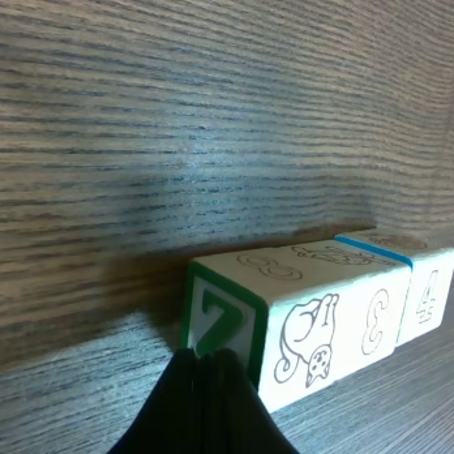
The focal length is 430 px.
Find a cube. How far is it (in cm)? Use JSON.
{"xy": [299, 304], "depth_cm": 9.2}
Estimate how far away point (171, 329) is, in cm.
11.3
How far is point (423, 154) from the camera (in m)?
0.174
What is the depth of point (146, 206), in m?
0.100
